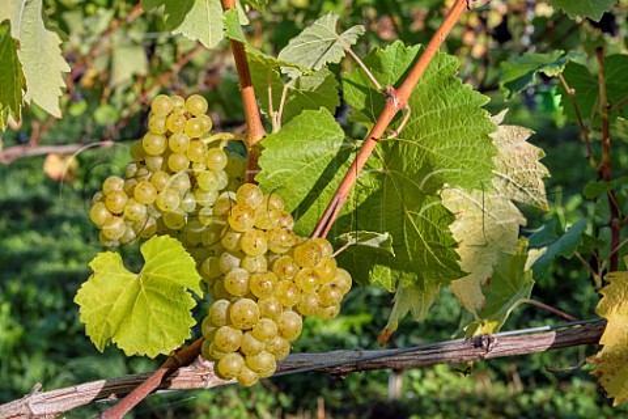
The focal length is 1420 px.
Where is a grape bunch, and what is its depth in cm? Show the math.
Pixel: (264, 286)
Edges: (249, 385), (275, 194)
Apparent size = sqrt((275 - 249)**2 + (385 - 194)**2) = 193 px
Real size ~ 10.7 cm
Depth = focal length * real size / apparent size = 1420 * 10.7 / 193 = 78.7 cm
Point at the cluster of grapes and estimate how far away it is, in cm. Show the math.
Pixel: (221, 238)
Edges: (145, 136), (295, 338)
Apparent size = sqrt((295 - 145)**2 + (338 - 136)**2) = 252 px
Real size ~ 14.2 cm
Depth = focal length * real size / apparent size = 1420 * 14.2 / 252 = 80.0 cm
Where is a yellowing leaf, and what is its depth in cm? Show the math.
Pixel: (140, 299)
Edges: (87, 330), (195, 269)
Apparent size = sqrt((195 - 87)**2 + (330 - 269)**2) = 124 px
Real size ~ 7.1 cm
Depth = focal length * real size / apparent size = 1420 * 7.1 / 124 = 81.3 cm
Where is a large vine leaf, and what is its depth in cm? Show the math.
Pixel: (493, 212)
Edges: (462, 304), (525, 128)
Apparent size = sqrt((525 - 462)**2 + (304 - 128)**2) = 187 px
Real size ~ 12.6 cm
Depth = focal length * real size / apparent size = 1420 * 12.6 / 187 = 95.7 cm
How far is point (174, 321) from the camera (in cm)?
80.5
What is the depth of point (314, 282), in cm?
78.5
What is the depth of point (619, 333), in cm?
93.4
